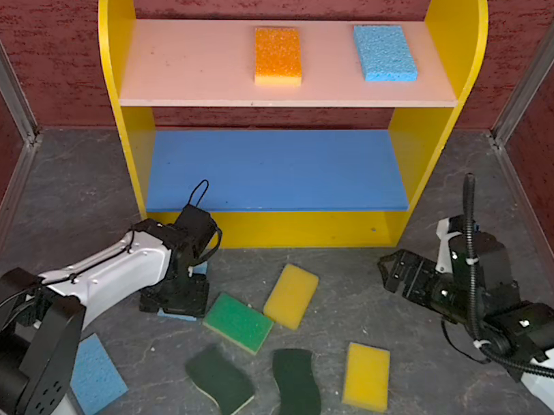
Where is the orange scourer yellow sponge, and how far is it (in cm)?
(278, 52), 74.6 cm
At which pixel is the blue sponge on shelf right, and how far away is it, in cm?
(385, 56), 75.2 cm
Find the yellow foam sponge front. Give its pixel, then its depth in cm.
(366, 385), 83.9 cm
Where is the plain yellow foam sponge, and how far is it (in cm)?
(288, 301), 94.2 cm
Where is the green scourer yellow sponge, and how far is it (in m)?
(242, 325), 0.903 m
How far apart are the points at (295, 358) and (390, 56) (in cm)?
53.6
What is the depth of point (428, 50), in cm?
79.6
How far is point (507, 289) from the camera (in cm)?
60.2
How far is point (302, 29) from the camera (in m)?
0.805
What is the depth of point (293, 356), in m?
0.878
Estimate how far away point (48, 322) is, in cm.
46.4
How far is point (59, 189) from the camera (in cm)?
112.7
